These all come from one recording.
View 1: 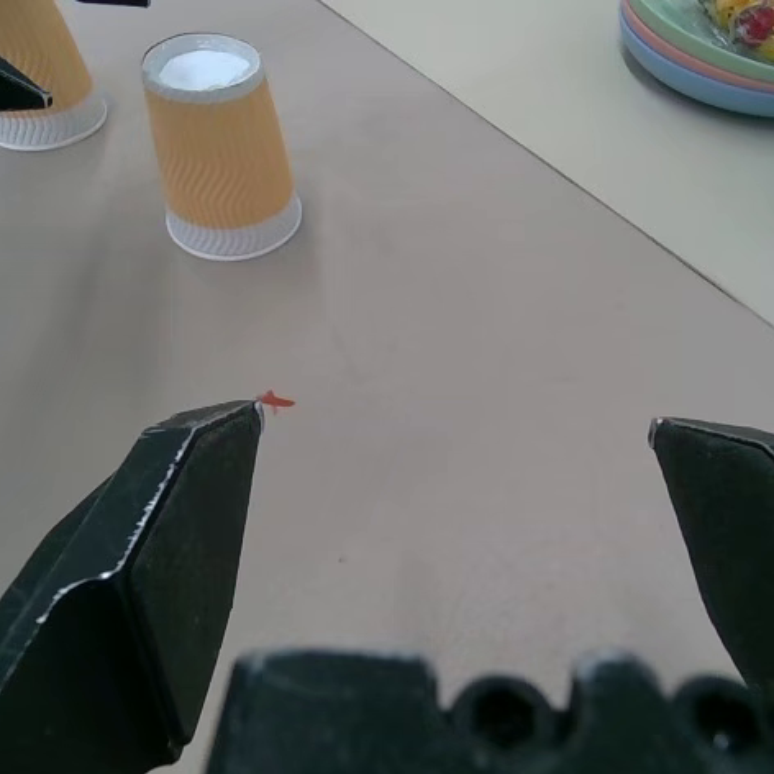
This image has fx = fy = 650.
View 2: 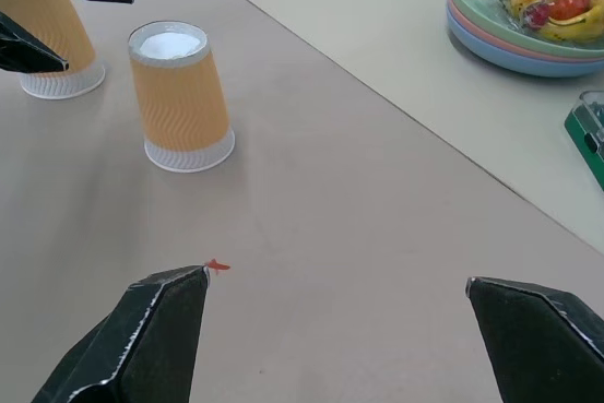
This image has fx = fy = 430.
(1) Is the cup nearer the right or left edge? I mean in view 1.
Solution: left
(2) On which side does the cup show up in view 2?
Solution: left
